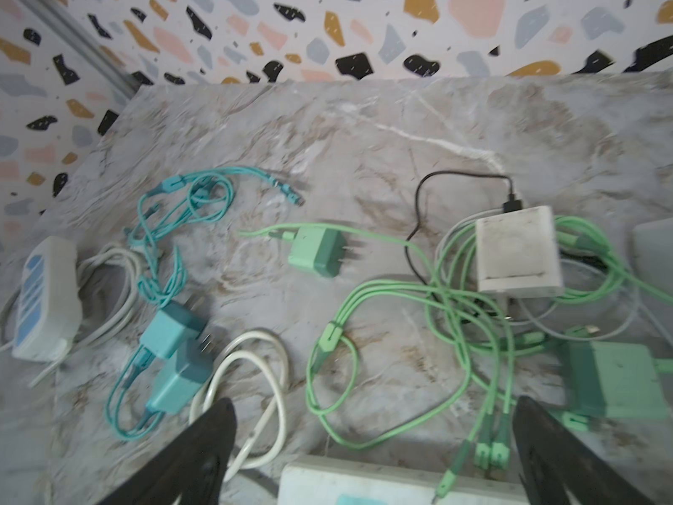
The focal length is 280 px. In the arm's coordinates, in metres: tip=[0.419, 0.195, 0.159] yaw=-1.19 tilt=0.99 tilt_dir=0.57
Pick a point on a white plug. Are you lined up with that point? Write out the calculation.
White plug: pixel (518, 251)
Going straight down, the gripper lands at: (426, 415)
Error right in the picture ~ 0.079 m
Error up in the picture ~ 0.098 m
Picture right, in the arm's axes = (cos(yaw), sin(yaw)) = (cos(-1.19), sin(-1.19)) = (0.372, -0.928)
Picture up, in the arm's axes = (-sin(yaw), cos(yaw)) = (0.928, 0.372)
Move = error right * picture right + error up * picture up = 0.079 * (0.372, -0.928) + 0.098 * (0.928, 0.372) = (0.120, -0.037) m
Target = tip + move = (0.419, 0.195) + (0.120, -0.037) = (0.539, 0.158) m
Distance to move = sqrt(0.120**2 + (-0.037)**2) = 0.126 m
Lined up (within 0.02 m)? 0.126 >= 0.02, so no
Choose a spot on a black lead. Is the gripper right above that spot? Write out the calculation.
Black lead: pixel (419, 206)
Going straight down, the gripper lands at: (426, 415)
Error right in the picture ~ 0.007 m (as if seen from straight overhead; perspective puts the point's pixel left of the landing spot)
Error up in the picture ~ 0.176 m
Picture right, in the arm's axes = (cos(yaw), sin(yaw)) = (cos(-1.19), sin(-1.19)) = (0.372, -0.928)
Picture up, in the arm's axes = (-sin(yaw), cos(yaw)) = (0.928, 0.372)
Move = error right * picture right + error up * picture up = 0.007 * (0.372, -0.928) + 0.176 * (0.928, 0.372) = (0.166, 0.059) m
Target = tip + move = (0.419, 0.195) + (0.166, 0.059) = (0.585, 0.254) m
Distance to move = sqrt(0.166**2 + 0.059**2) = 0.176 m
Lined up (within 0.02 m)? 0.176 >= 0.02, so no
